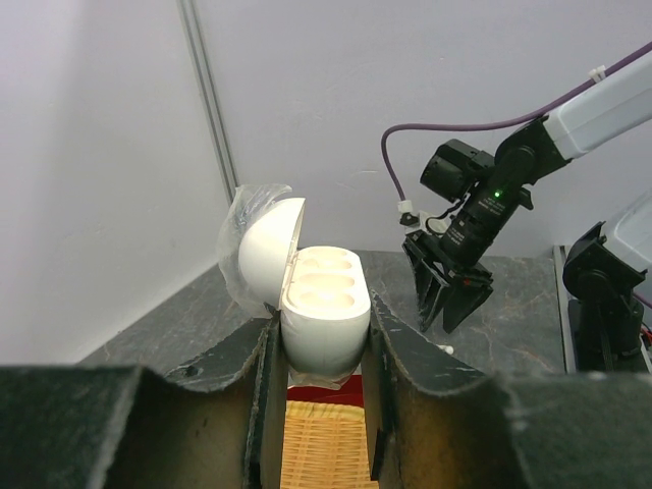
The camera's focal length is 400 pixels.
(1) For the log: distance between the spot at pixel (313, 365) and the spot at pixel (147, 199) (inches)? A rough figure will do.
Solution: It's about 31 in.
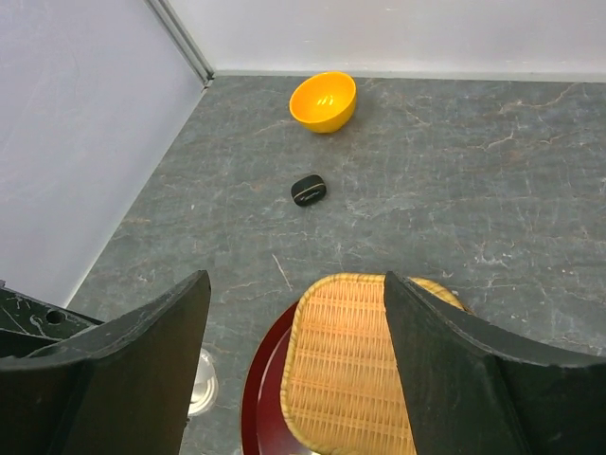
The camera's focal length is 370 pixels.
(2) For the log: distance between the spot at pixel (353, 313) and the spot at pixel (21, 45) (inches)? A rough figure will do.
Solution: It's about 26 in.
